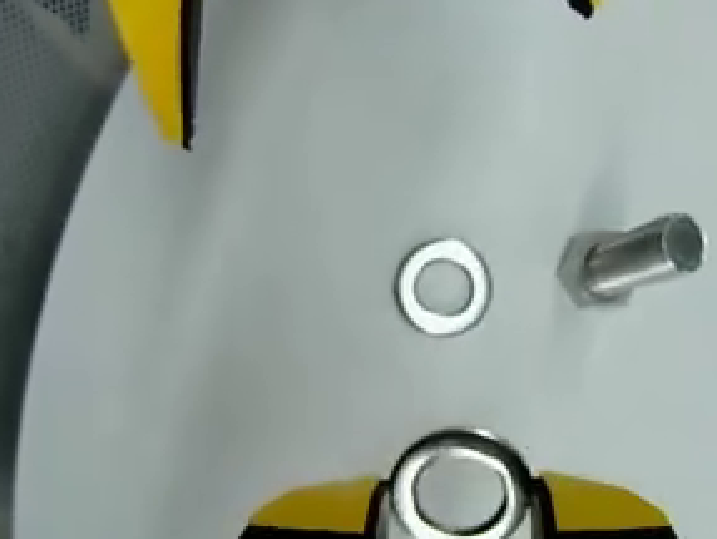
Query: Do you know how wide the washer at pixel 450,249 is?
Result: About 0.035 m.
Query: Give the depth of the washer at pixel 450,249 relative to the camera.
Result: About 0.200 m.
